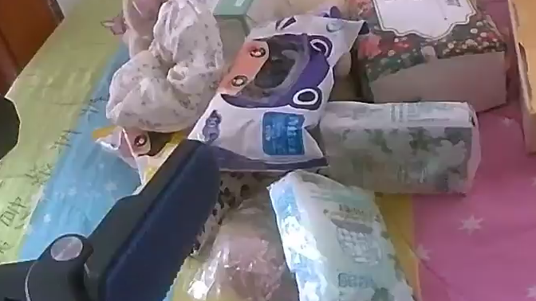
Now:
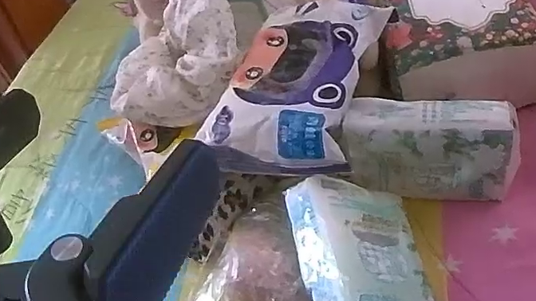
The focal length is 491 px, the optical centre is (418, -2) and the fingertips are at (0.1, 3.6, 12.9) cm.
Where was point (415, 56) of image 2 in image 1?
[384, 65]
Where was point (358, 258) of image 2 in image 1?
[336, 242]
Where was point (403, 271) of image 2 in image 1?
[378, 255]
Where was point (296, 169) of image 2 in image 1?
[279, 165]
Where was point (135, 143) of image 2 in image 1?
[130, 148]
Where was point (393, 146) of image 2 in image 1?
[365, 144]
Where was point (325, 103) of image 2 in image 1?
[304, 105]
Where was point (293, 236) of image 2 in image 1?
[278, 226]
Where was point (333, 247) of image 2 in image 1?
[314, 232]
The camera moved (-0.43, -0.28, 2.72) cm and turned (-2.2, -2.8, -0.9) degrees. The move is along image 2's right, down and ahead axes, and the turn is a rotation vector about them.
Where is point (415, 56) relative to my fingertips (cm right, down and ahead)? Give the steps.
Same point in image 1: (384, 65)
Lens distortion: small
Without the rotation = (384, 65) rotated by (2.2, 2.8, 0.9) degrees = (407, 45)
Shift in y = 45 - 56 = -11 px
Pixels from centre = 45 - (-2) = 47 px
Depth = (focal length * move down - pixels from centre * move ahead) / shift = (491 * (-0.28) - 47 * 2.72) / (-11) = (-137.48 - 127.84) / (-11) = -265.32 / (-11) = 24.1 cm
Right of the camera = (x - centre x) * depth / focal length = (415 - 418) * 24.1 / 491 = -0.1 cm
Down from the camera = (y - centre y) * depth / focal length = (56 - (-2)) * 24.1 / 491 = 2.8 cm
From the fingertips = (right, down, depth) - fingertips = (-0.1, 2.8, 24.1) - (0.1, 3.6, 12.9) = (-0.2, -0.8, 11.2) cm
Between the fingers? no
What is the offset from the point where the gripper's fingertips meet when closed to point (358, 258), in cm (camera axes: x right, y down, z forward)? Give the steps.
Same point in image 1: (336, 242)
Lens distortion: noticeable, but triangulation still works here
Without the rotation = (336, 242) rotated by (2.2, 2.8, 0.9) degrees = (358, 216)
Shift in y = 216 - 258 = -42 px
Pixels from centre = 216 - (-2) = 218 px
Depth = (focal length * move down - pixels from centre * move ahead) / shift = (491 * (-0.28) - 218 * 2.72) / (-42) = (-137.48 - 592.96) / (-42) = -730.44 / (-42) = 17.4 cm
Right of the camera ≈ -2.4 cm
Down from the camera ≈ 10.3 cm
From the fingertips = (right, down, depth) - fingertips = (-2.4, 10.3, 17.4) - (0.1, 3.6, 12.9) = (-2.5, 6.7, 4.5) cm
Between the fingers? no
